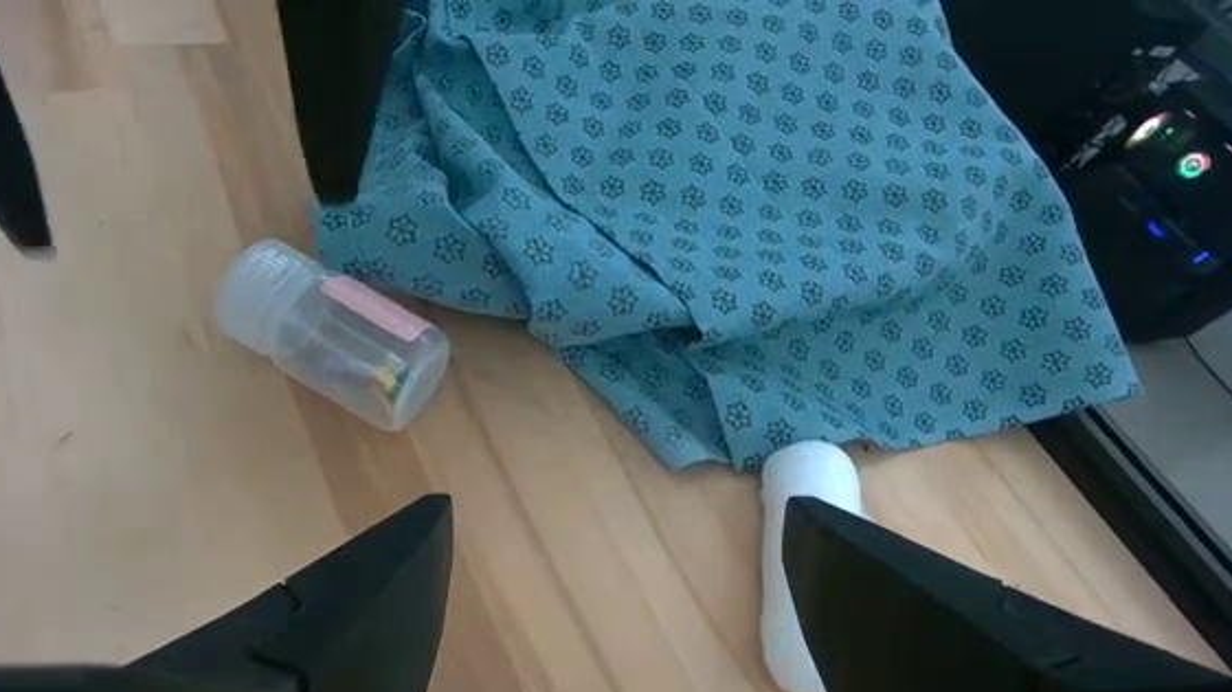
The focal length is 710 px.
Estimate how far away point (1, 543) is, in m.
0.168
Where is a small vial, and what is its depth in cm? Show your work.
Position in the image: (352, 343)
Endpoints: (230, 273), (430, 391)
Apparent size = sqrt((430 - 230)^2 + (391 - 273)^2) = 232 px
Real size: about 6.4 cm
Distance from the camera = focal length * real size / apparent size = 710 * 6.4 / 232 = 19.6 cm
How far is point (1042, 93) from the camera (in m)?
1.806
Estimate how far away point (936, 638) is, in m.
0.071
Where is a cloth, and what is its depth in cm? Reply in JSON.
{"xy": [723, 185], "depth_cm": 26.6}
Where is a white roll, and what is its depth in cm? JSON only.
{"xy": [811, 471], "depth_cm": 22.2}
